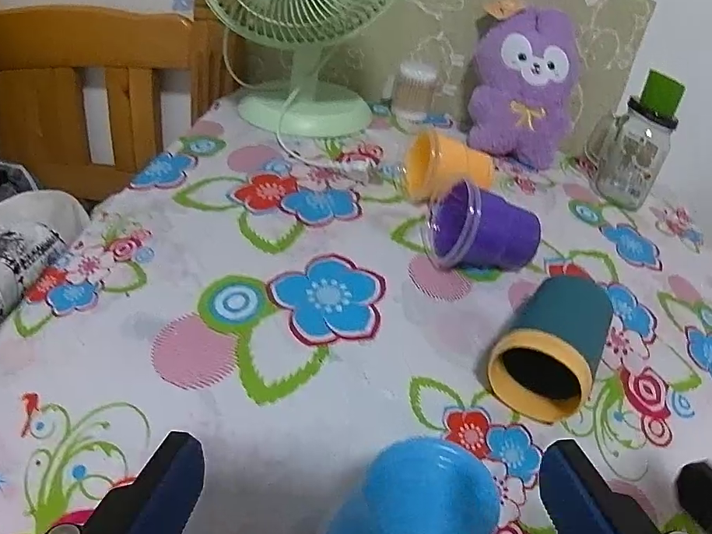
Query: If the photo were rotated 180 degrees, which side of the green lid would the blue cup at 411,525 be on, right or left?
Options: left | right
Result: right
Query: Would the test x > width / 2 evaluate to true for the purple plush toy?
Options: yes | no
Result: yes
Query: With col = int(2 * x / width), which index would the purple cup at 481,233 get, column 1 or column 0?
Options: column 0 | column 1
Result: column 1
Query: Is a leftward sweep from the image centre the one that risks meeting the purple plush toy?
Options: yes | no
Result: no
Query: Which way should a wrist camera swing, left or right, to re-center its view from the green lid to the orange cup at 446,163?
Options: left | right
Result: left
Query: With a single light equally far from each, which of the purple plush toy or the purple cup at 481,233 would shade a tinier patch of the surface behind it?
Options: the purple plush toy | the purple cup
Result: the purple cup
